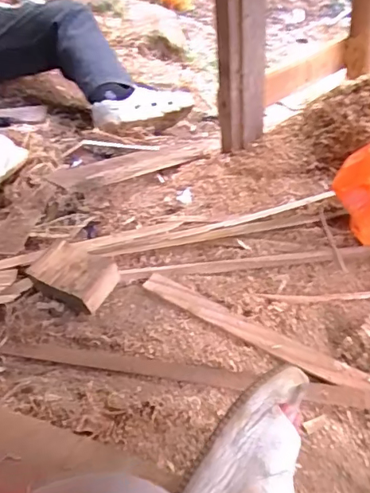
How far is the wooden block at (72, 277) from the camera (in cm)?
79.6
